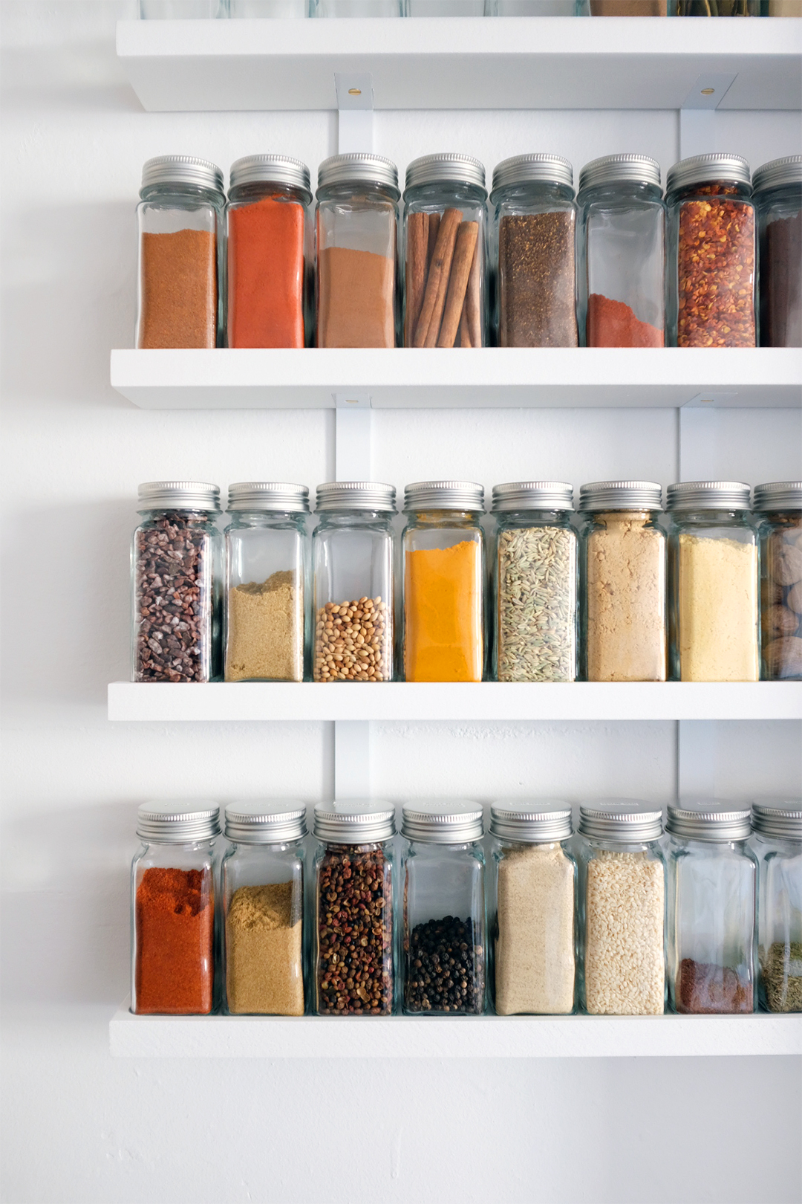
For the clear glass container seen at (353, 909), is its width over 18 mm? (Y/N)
Y
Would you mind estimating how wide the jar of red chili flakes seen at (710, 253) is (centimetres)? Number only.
4.5
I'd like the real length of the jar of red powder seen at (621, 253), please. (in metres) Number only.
0.104
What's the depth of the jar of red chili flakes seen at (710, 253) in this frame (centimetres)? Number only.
57.8
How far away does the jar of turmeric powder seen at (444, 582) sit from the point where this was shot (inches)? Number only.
22.6
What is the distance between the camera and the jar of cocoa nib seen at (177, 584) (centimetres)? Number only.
57.6
